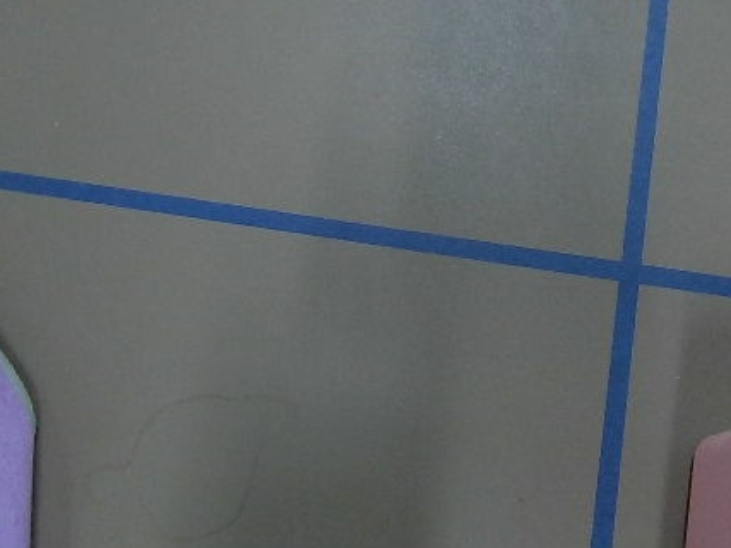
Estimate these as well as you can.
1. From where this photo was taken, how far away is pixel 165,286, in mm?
413 mm
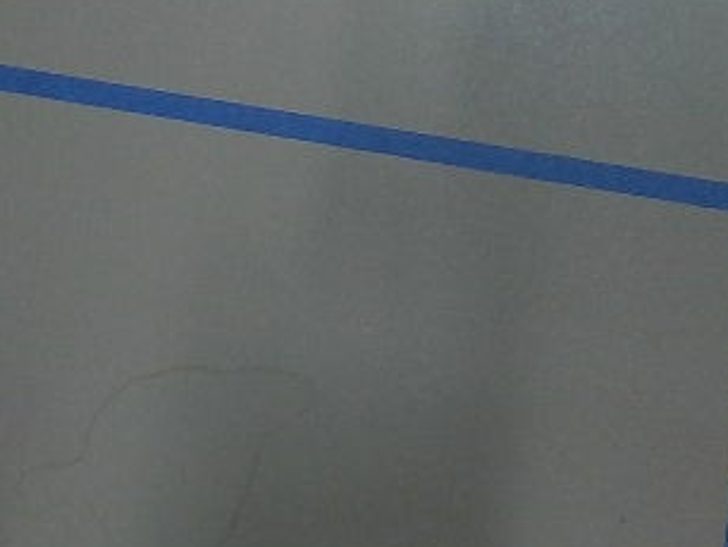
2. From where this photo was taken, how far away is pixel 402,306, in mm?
400 mm
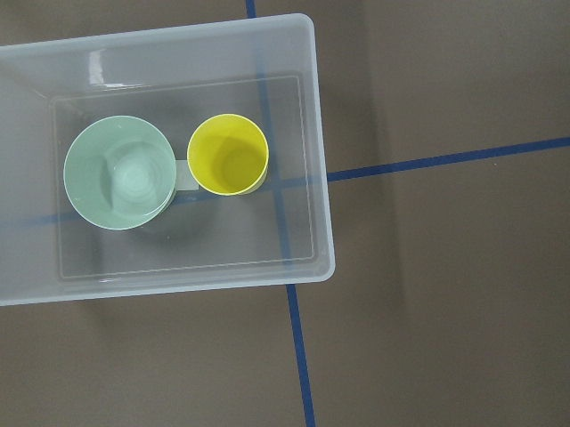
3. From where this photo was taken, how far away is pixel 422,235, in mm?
454 mm
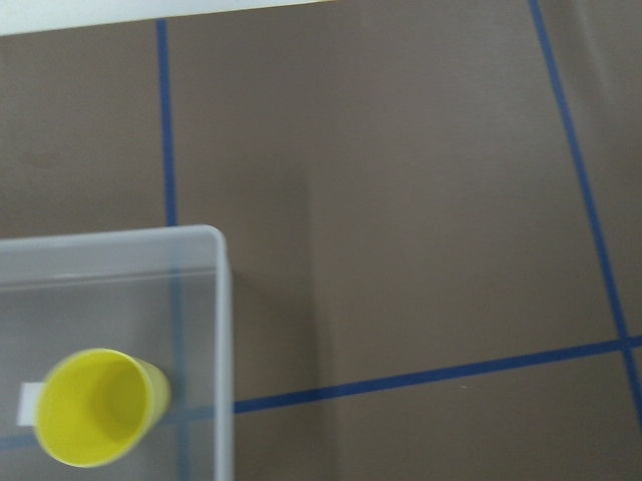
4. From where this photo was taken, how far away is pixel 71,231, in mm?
426 mm
